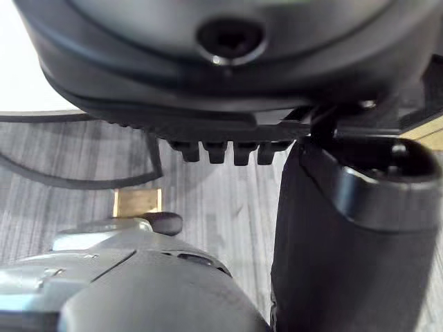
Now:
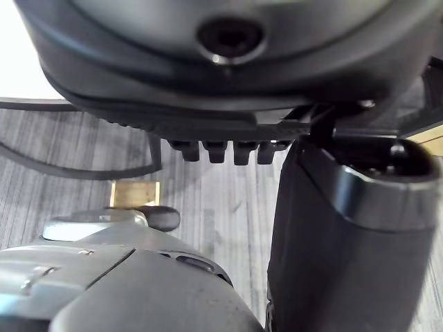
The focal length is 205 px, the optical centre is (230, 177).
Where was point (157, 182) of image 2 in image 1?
[159, 189]
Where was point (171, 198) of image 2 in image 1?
[173, 204]
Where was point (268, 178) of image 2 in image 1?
[269, 180]
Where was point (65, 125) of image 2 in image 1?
[68, 138]
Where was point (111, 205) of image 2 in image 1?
[115, 214]
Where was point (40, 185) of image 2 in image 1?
[45, 196]
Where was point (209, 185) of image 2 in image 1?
[210, 190]
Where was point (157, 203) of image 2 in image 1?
[159, 210]
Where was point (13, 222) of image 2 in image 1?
[20, 234]
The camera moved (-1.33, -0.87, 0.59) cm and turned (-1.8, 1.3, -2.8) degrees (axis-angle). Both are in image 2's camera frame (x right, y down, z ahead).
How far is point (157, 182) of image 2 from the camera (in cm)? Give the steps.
Match in image 1: (159, 189)
Lens distortion: small
Without the rotation = (159, 189) rotated by (1.8, -1.3, 2.8) degrees = (153, 179)
Shift in x = 153 - 157 = -4 px, too small to triangulate
Depth by eye ≈ 60.1 cm
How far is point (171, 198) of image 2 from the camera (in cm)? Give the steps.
Match in image 1: (173, 204)
Lens distortion: small
Without the rotation = (173, 204) rotated by (1.8, -1.3, 2.8) degrees = (167, 195)
Shift in x = 167 - 171 = -4 px, too small to triangulate
Depth by eye ≈ 60.5 cm
